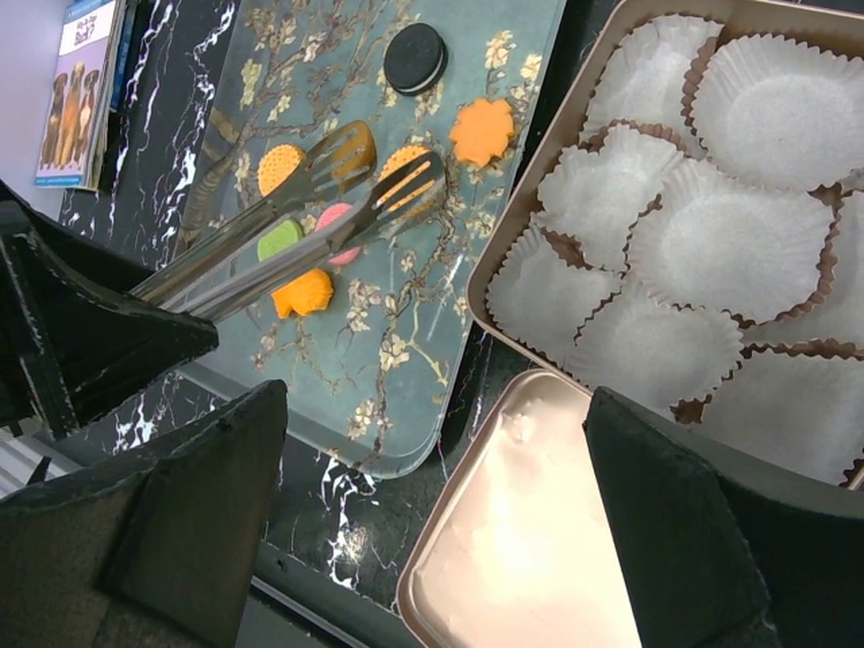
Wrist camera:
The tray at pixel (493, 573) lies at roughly 313 mm from the camera.
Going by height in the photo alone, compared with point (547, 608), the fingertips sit higher.
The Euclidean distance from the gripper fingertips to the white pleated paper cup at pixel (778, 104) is 234 mm.
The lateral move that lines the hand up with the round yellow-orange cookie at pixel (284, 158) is 117 mm to the left.
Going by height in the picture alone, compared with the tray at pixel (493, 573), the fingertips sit higher.
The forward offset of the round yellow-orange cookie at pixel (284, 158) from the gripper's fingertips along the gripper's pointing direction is 286 mm.
